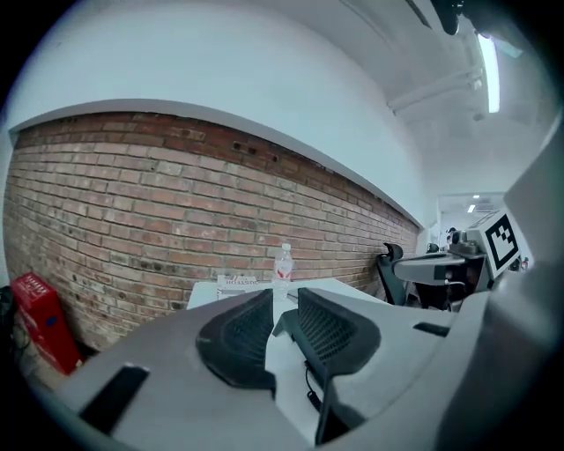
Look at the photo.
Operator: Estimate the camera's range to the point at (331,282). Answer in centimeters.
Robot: 75.2 cm
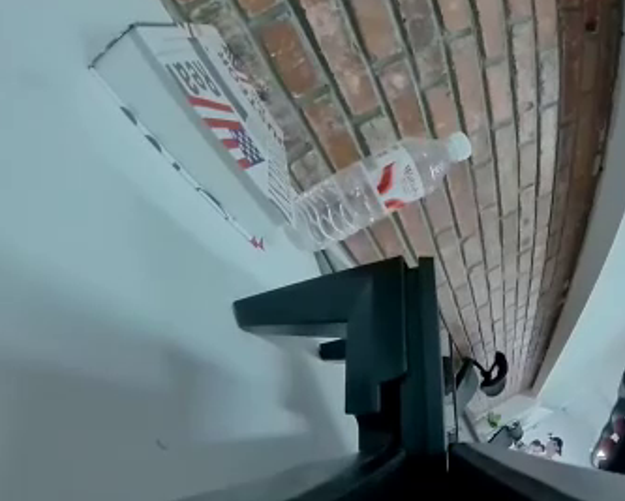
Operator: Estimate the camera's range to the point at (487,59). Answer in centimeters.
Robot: 36.9 cm
